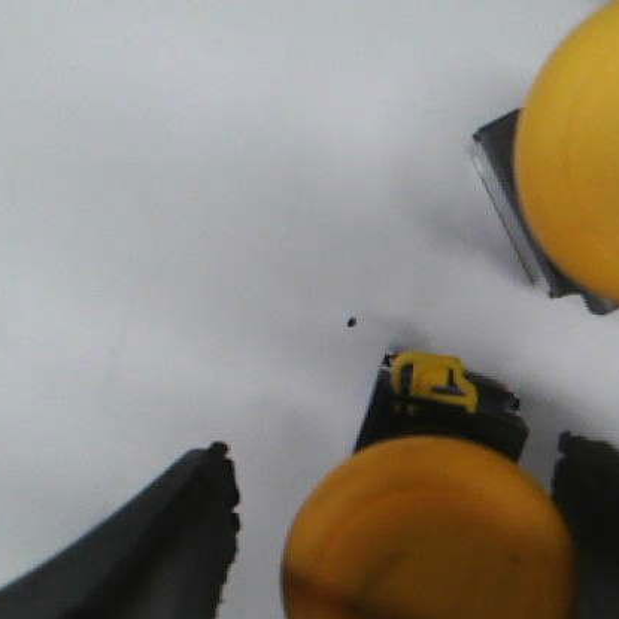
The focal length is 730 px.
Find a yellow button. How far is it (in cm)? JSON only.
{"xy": [430, 563], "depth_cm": 9.2}
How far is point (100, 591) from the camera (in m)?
0.075
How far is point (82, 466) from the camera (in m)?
0.172
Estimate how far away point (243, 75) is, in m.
0.162
